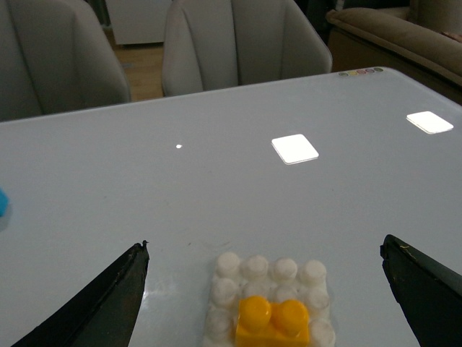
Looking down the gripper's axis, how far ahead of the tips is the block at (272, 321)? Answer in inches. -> 3 in
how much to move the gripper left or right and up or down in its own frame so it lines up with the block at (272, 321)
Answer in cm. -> Right 3 cm; down 16 cm
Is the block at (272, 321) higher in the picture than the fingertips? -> No
